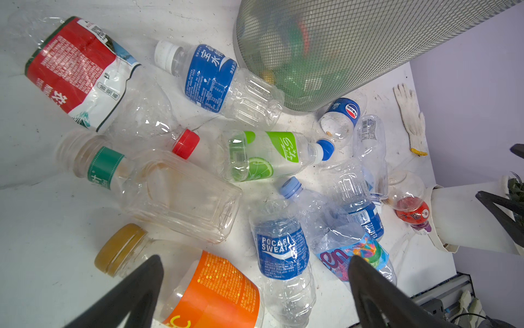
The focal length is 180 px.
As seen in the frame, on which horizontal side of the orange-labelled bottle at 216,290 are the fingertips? right
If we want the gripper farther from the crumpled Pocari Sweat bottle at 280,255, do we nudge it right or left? left
